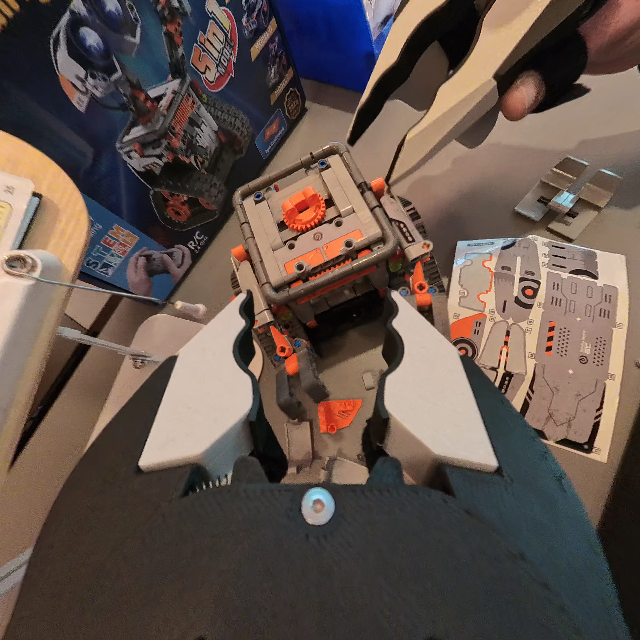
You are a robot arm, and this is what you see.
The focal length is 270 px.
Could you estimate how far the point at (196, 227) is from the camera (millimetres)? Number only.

305

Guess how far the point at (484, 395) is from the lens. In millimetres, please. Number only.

76

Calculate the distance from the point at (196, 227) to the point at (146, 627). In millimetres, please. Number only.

328

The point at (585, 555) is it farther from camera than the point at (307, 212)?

No

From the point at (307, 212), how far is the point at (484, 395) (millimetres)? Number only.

145

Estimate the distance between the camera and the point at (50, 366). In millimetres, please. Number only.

340

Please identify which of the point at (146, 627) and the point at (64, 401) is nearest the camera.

point at (146, 627)

